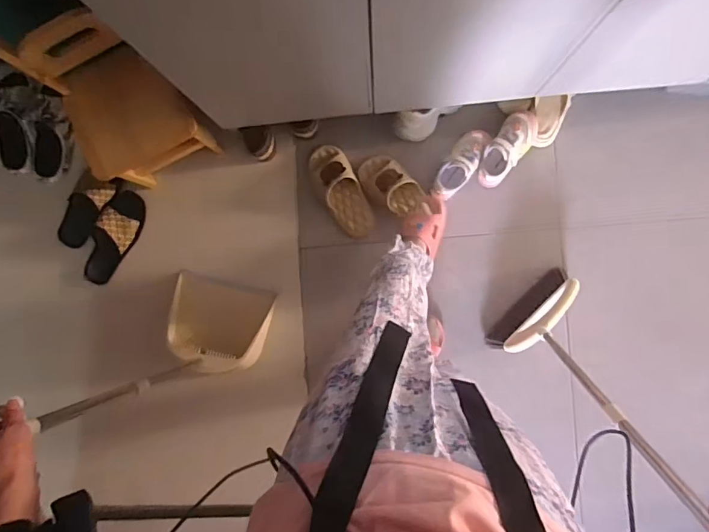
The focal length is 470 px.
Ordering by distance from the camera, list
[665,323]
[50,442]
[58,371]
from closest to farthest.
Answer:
[50,442] → [665,323] → [58,371]

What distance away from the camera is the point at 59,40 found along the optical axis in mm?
896

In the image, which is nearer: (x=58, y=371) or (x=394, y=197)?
(x=394, y=197)

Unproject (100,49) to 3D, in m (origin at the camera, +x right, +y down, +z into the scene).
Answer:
(-0.510, -0.435, 0.931)

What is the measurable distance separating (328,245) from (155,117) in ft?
1.670

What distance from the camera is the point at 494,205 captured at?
1.230 m

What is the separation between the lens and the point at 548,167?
121.2 centimetres

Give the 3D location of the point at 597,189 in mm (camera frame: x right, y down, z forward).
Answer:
(626, -197, 1239)

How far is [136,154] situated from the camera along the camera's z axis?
3.342 feet

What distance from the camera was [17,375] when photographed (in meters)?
1.631

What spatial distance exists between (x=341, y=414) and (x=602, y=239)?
1.038 meters

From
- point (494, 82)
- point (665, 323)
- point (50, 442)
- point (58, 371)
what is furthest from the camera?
point (58, 371)

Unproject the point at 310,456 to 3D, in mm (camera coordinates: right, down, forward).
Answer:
(-42, 178, 435)

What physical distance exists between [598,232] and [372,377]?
38.68 inches

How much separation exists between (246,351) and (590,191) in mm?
984

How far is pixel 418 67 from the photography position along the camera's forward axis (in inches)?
39.96

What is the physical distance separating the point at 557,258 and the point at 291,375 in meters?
0.755

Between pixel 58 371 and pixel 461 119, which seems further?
pixel 58 371

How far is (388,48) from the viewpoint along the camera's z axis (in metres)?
0.981

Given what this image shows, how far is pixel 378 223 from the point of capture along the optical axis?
121.7cm

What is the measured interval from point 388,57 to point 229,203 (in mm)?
554

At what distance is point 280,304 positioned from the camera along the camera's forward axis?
1.264 m

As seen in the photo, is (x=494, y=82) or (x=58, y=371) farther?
(x=58, y=371)
